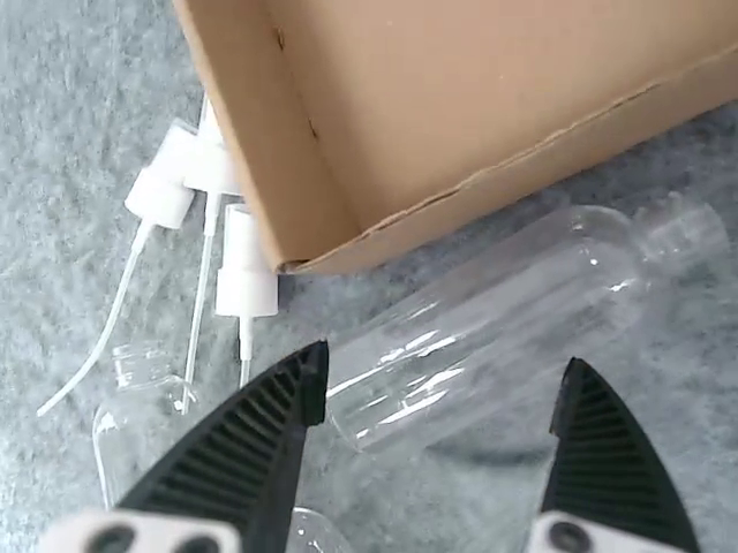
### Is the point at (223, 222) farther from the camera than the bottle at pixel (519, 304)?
yes

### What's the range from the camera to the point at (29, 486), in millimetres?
Depth: 263 mm.

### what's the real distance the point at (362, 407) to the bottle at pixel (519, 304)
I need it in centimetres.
That's roughly 7 cm.

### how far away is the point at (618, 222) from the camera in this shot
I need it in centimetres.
The camera is 15 cm from the point at (618, 222).

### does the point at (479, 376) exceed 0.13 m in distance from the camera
yes

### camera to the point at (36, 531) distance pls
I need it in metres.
Around 0.26 m.

